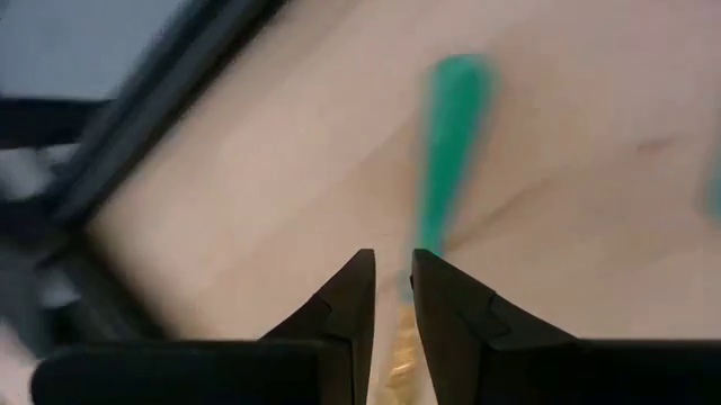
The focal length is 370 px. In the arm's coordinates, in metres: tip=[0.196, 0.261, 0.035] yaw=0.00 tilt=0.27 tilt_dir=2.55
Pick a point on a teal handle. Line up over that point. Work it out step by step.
Teal handle: at (462, 80)
Spot straight below the gripper: (411, 235)
Offset right in the image ≈ 0.017 m
Offset up in the image ≈ 0.058 m
Image right, in the arm's axes = (cos(yaw), sin(yaw)) = (cos(0.00), sin(0.00)) = (1.000, 0.000)
Image up, in the arm's axes = (-sin(yaw), cos(yaw)) = (0.000, 1.000)
Move = offset right · image right + offset up · image up = 0.017 · (1.000, 0.000) + 0.058 · (0.000, 1.000) = (0.017, 0.058) m
Goal = tip + move = (0.196, 0.261) + (0.017, 0.058) = (0.213, 0.319) m
Distance to move = √(0.017² + 0.058²) = 0.060 m
Already lined up (within 0.02 m)? 0.060 ≥ 0.02, so no
